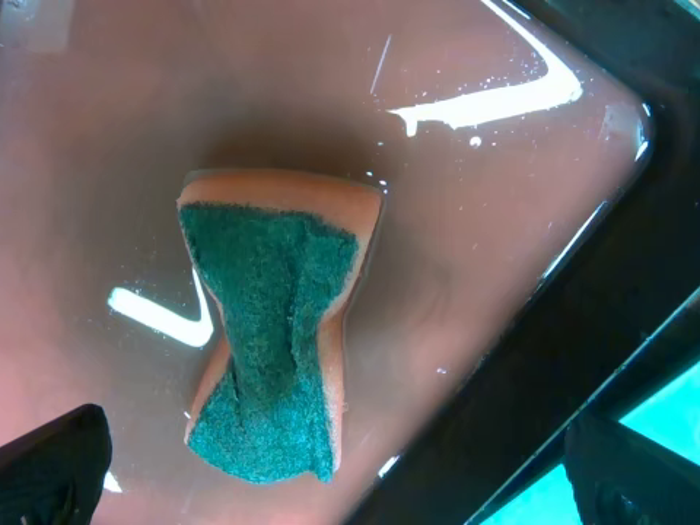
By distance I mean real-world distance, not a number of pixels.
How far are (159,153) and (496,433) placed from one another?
0.451ft

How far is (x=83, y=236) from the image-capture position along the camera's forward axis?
14.6 centimetres

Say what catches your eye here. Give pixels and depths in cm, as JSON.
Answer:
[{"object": "sponge", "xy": [273, 336], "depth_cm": 12.8}]

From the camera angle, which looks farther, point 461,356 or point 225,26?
point 461,356

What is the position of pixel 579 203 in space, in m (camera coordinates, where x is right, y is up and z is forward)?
(0.070, 0.018, 0.146)

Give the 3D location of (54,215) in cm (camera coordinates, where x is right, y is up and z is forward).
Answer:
(-9.1, 1.5, 14.3)

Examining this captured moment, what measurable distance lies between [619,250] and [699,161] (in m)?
0.030

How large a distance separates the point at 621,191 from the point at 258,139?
0.110 m

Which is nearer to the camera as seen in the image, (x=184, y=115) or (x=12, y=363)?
(x=184, y=115)

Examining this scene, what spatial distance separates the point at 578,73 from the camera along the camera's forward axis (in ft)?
0.428

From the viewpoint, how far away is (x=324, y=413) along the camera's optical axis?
0.142 m

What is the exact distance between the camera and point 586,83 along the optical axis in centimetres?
13.2

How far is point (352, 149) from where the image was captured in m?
0.137

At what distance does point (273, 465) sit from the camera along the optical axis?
5.77 inches

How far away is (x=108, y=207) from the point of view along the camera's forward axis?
0.467ft

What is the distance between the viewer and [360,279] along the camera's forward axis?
0.155 meters

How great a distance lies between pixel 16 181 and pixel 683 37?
175 mm
